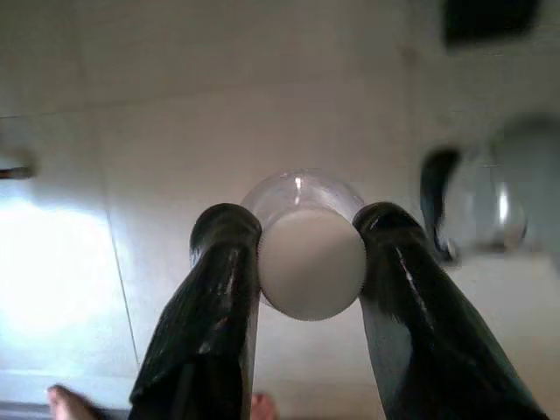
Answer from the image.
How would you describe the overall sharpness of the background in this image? Somewhat blurry
what depth is point (108, 272) at
Answer in millimetres. Close to 722mm.
Please determine how far apart point (351, 301) and the white bottle cap @ (311, 265) are. Answer in millimetres. Around 13mm, point to point.
How far back from the lens is point (346, 227), in millimetres? Close to 86mm.
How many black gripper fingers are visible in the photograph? Two fingers
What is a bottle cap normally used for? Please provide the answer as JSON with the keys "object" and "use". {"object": "bottle cap", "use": "closing and sealing the opening of a bottle"}
Let me know the depth of the white bottle cap @ (311, 265). Answer in millimetres. 84mm, roughly.
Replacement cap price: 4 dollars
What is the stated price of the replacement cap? The replacement cap is priced at 4 dollars.
